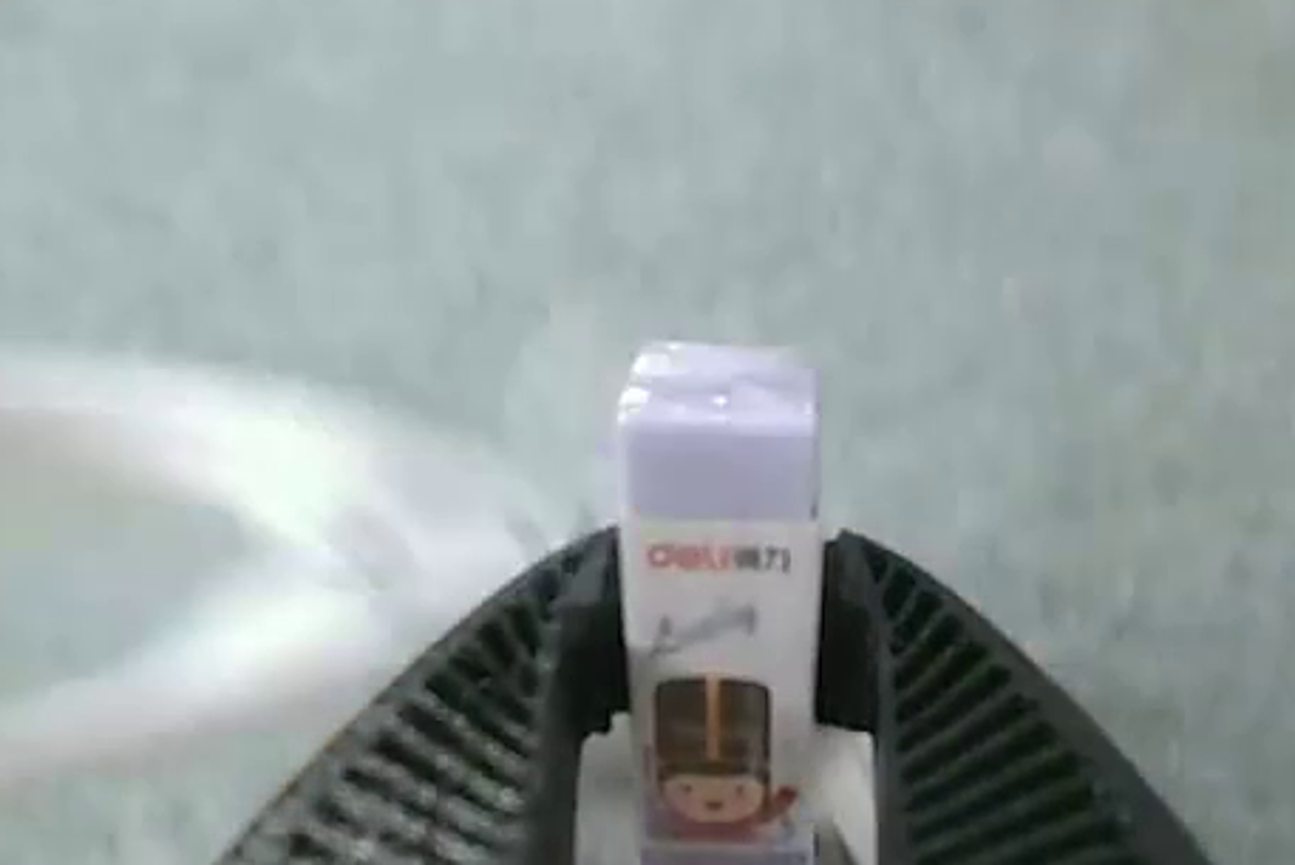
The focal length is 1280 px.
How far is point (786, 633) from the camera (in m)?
0.128
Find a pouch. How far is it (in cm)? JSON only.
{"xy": [174, 557], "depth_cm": 40.3}
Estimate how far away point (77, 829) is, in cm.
35.2
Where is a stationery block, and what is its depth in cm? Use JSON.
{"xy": [721, 446], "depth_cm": 12.0}
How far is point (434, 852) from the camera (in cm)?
9.1
